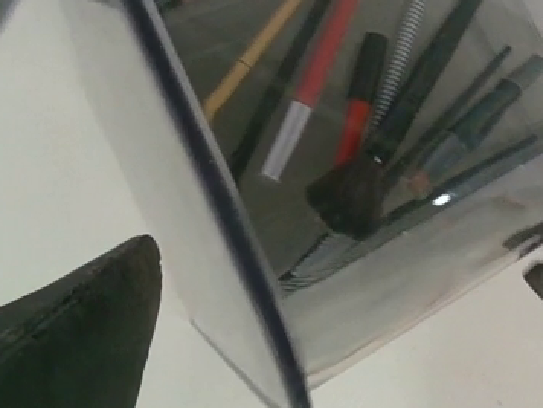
100 cm — is the surface at column 211, row 399 closer than that to the camera? Answer in JSON.
=> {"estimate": true}
Depth of the surface at column 44, row 216 from the viewer? (in cm) Answer in JSON.
=> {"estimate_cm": 41.7}
What depth does the camera see the surface at column 9, row 382 at? (in cm) Answer in JSON.
=> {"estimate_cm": 9.1}
Guess how far the surface at column 148, row 190 is from the lens. (in cm) Answer in JSON.
=> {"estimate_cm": 42.3}
